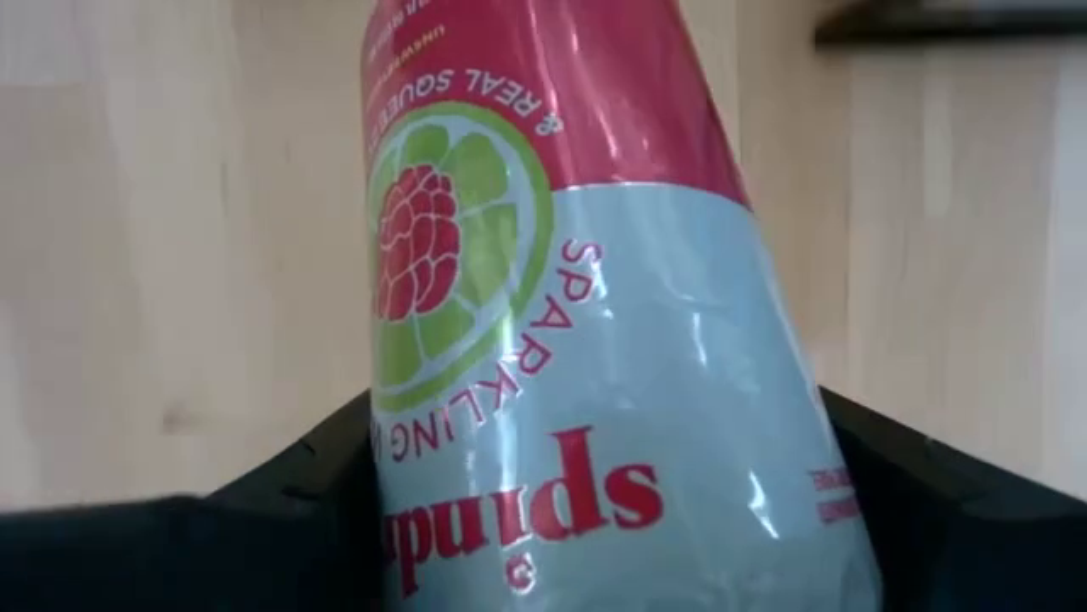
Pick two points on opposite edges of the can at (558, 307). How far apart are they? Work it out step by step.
Real size ≈ 5.6 cm
Edges: (372, 313), (779, 301)
Size in the image = √((779 - 372)² + (313 - 301)²) = 407 px
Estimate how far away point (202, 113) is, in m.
0.199
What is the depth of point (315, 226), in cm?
20.8
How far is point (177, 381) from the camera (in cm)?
21.1
